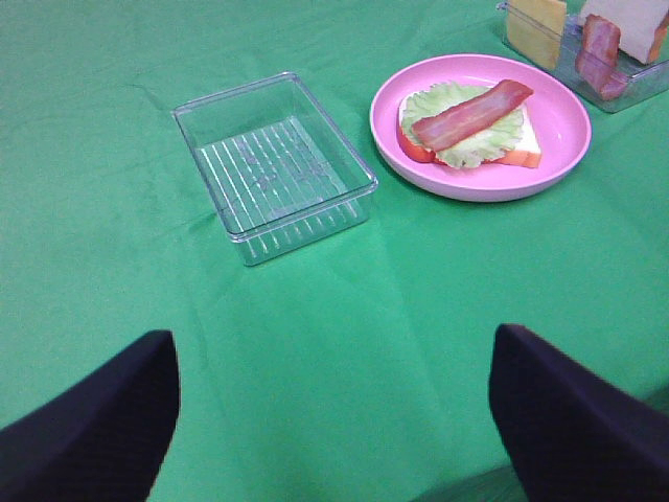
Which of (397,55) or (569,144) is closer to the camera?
(569,144)

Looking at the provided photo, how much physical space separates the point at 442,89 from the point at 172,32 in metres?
0.38

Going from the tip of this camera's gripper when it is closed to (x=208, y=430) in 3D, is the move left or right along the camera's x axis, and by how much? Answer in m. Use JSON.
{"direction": "left", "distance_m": 0.085}

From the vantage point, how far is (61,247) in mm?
466

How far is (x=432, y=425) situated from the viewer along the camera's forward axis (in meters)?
0.35

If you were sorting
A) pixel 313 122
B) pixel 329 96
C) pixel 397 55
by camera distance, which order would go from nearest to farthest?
pixel 313 122 → pixel 329 96 → pixel 397 55

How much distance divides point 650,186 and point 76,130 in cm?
58.7

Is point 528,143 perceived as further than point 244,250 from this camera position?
Yes

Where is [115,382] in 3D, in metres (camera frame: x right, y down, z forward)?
(-0.038, 0.027, 0.091)

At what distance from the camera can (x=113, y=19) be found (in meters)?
0.73

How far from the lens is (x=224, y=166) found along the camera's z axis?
524 millimetres

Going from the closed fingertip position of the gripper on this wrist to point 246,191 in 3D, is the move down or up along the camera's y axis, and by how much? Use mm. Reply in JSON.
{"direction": "up", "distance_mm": 67}

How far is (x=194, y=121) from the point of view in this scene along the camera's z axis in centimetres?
52.6

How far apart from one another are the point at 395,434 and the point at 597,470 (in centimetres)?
28.9

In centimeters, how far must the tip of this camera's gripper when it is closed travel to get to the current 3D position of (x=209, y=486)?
26.3

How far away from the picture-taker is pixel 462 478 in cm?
33.1

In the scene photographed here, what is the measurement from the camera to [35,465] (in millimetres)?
67

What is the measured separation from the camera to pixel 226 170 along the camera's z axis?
0.52 meters

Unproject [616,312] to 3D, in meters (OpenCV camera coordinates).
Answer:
(0.218, 0.065, 0.401)

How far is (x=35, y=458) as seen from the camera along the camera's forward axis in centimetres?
6.9

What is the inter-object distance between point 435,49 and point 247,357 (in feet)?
1.49

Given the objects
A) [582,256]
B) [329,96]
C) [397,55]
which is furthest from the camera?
[397,55]

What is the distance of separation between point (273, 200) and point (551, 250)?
252 millimetres

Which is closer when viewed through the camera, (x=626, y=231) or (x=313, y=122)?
(x=626, y=231)

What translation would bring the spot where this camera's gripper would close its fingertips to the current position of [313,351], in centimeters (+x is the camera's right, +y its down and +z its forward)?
(-1.5, 6.2, 26.9)

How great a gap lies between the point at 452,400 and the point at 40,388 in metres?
0.30

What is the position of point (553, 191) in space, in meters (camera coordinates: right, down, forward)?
(0.206, -0.034, 0.484)
